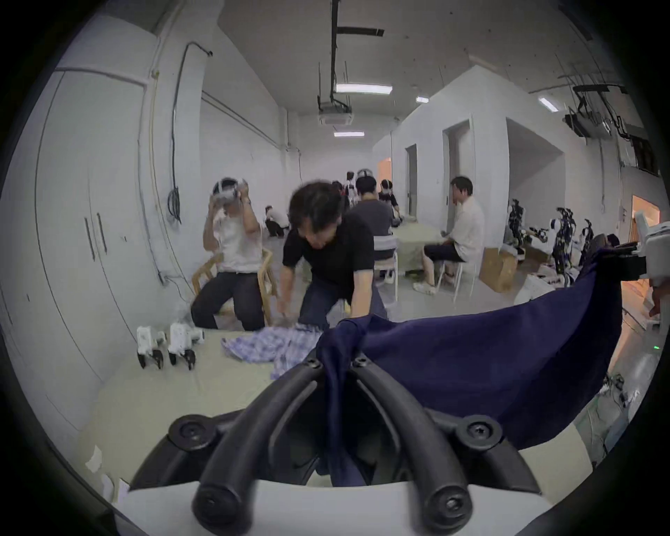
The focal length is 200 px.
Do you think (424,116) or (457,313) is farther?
(424,116)

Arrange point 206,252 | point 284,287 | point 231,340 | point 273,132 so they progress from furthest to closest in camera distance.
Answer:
point 273,132 > point 206,252 > point 284,287 > point 231,340

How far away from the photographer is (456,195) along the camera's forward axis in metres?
1.607

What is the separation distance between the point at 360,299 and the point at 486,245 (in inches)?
94.10

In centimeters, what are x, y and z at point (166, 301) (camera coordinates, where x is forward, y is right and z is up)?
(132.4, -148.8, -28.8)

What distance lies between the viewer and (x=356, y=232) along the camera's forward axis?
91.5 centimetres

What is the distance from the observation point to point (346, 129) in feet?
22.208

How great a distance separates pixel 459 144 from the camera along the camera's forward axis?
8.320 feet

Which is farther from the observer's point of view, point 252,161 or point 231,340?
point 252,161

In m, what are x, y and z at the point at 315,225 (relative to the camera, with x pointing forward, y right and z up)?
(0.691, -0.070, 0.152)

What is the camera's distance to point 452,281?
2189mm

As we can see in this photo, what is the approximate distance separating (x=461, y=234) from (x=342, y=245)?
133.0 centimetres

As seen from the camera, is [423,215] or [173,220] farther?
[423,215]

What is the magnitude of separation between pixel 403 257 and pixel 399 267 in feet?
0.478

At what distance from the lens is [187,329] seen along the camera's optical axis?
72.0cm

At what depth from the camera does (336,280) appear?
1084 millimetres

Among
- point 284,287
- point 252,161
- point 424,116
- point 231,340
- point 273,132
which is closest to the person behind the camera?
point 231,340

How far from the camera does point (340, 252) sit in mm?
949

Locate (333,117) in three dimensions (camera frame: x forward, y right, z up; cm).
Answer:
(459.3, -4.2, 430.9)

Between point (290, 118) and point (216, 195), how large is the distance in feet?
26.937

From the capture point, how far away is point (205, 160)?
2.708 metres

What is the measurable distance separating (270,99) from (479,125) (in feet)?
23.852

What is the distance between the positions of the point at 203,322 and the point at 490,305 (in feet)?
8.700
